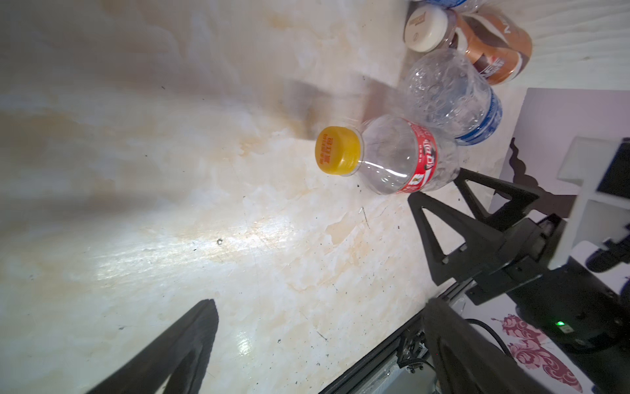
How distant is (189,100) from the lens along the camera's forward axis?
118 millimetres

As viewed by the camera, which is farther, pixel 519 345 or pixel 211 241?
pixel 519 345

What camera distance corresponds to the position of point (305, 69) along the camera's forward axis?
0.507ft

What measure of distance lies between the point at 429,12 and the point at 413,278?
0.35 m

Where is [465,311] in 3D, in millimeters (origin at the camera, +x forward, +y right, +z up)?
(697, 466, -368)

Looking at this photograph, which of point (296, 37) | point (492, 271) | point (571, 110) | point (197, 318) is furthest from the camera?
point (571, 110)

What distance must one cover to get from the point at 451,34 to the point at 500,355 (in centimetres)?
23.3

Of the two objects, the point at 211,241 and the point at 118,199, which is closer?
the point at 118,199

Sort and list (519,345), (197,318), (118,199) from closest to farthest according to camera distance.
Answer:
1. (197,318)
2. (118,199)
3. (519,345)

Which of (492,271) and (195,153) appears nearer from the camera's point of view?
(195,153)

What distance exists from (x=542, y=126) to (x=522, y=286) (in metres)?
0.58

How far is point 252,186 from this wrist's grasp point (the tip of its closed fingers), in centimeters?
9.0

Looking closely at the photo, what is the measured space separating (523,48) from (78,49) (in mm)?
361

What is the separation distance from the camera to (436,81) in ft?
0.68

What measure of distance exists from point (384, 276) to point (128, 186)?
0.30 m

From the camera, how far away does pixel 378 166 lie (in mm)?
163

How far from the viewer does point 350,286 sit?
265 millimetres

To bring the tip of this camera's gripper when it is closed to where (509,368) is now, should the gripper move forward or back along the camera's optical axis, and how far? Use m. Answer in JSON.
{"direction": "back", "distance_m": 0.035}

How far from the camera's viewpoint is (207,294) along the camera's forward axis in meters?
0.15

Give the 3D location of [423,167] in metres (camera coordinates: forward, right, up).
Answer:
(0.171, 0.081, 0.014)

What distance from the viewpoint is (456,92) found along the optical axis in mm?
201

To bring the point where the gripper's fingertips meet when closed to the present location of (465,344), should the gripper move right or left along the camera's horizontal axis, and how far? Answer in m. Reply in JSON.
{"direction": "right", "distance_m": 0.047}

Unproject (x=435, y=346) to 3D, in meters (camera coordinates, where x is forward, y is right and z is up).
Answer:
(0.087, 0.047, -0.059)

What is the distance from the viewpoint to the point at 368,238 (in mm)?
261

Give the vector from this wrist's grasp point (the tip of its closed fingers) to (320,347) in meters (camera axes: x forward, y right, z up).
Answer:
(0.164, 0.002, -0.125)

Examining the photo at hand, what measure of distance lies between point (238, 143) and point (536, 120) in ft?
2.43

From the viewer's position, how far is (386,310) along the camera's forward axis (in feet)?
1.14
